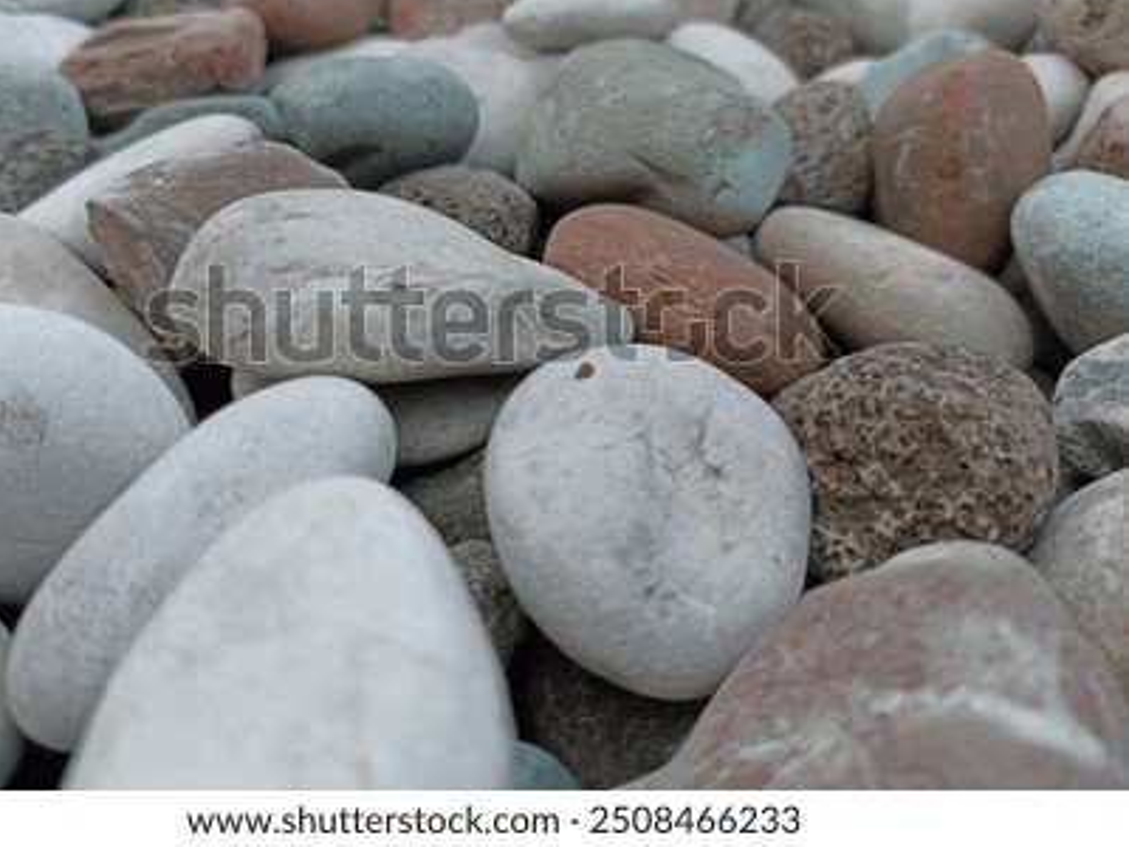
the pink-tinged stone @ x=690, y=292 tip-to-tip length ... 5 centimetres
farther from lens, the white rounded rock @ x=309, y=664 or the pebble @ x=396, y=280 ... The pebble
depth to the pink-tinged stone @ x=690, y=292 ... 33 centimetres
